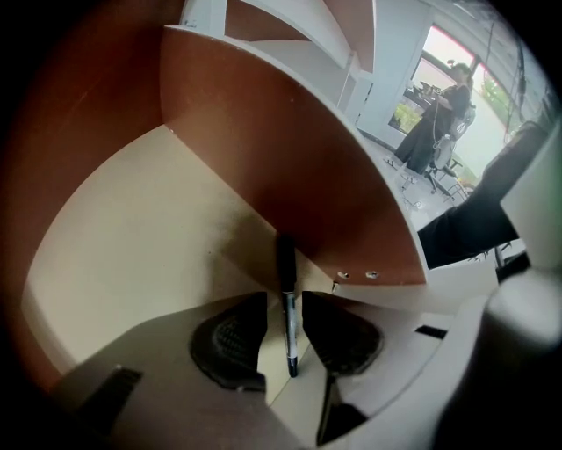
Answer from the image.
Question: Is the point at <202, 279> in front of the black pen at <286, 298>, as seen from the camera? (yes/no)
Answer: Yes

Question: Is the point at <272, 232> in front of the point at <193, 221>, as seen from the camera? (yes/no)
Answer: No

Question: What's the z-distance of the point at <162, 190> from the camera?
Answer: 81 millimetres

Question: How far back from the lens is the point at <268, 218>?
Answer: 113 millimetres

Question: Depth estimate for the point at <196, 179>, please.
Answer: 95 millimetres

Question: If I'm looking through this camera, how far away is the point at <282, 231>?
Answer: 119 millimetres

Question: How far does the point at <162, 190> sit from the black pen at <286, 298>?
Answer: 143 millimetres

